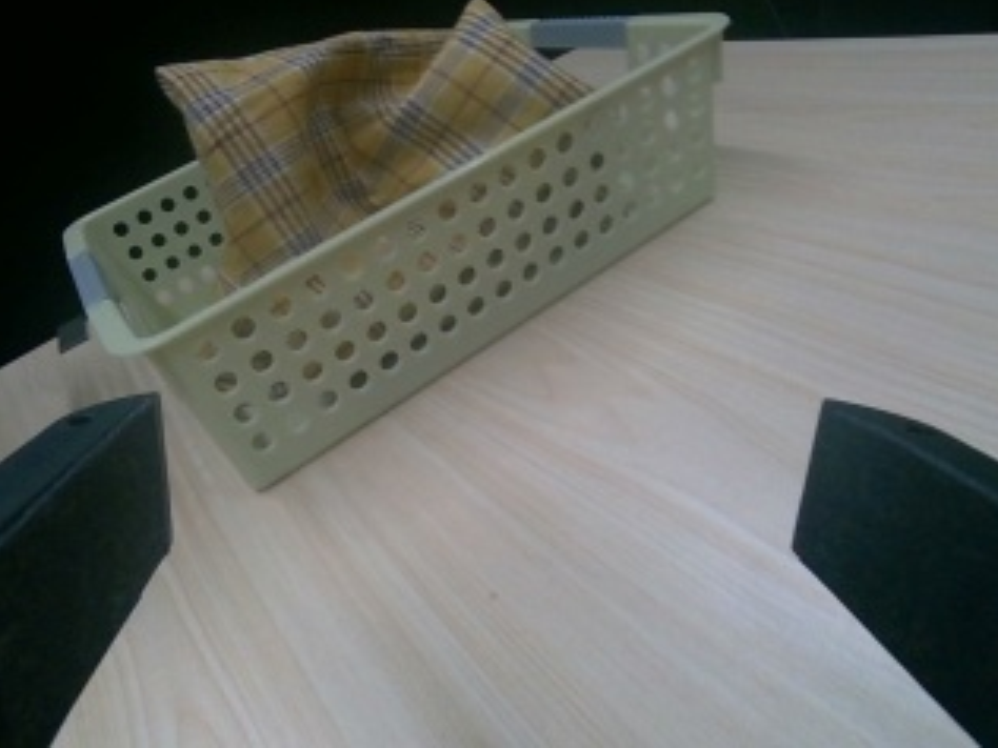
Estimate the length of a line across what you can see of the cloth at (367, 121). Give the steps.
Physical span ≈ 14.5 cm
Endpoints: (205, 174), (548, 64)
Span in the image = √((548 - 205)² + (174 - 64)²) = 360 px
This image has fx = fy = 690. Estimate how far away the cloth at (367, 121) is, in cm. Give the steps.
Depth = focal length · physical span / span in the image = 690 · 14.5 / 360 = 27.8 cm
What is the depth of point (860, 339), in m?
0.238
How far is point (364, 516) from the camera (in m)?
0.251
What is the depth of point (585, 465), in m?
0.234
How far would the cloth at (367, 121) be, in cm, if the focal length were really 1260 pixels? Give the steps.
Depth = focal length · physical span / span in the image = 1260 · 14.5 / 360 = 50.8 cm
